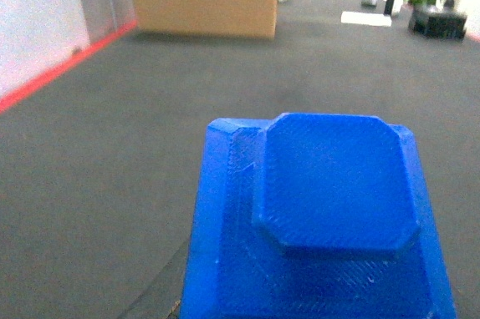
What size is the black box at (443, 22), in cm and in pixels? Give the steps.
Actual size ≈ 19.6 cm
Edges: (411, 19), (464, 25)
Apparent size = √((464 - 411)² + (25 - 19)²) = 53 px
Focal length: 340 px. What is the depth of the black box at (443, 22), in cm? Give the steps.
Distance = focal length · actual size / apparent size = 340 · 19.6 / 53 = 125.7 cm
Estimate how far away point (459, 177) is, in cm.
49.3
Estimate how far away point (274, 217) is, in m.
0.070
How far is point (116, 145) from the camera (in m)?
0.533
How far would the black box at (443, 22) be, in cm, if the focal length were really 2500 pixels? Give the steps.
Distance = focal length · actual size / apparent size = 2500 · 19.6 / 53 = 924.5 cm
